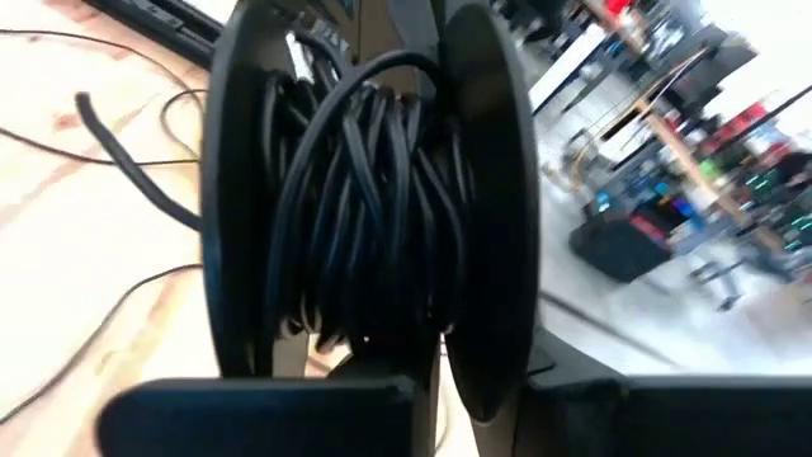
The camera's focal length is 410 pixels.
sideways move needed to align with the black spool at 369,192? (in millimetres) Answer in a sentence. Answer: Compared with the fingertips, the black spool at 369,192 sits off to the side by 17 millimetres left.
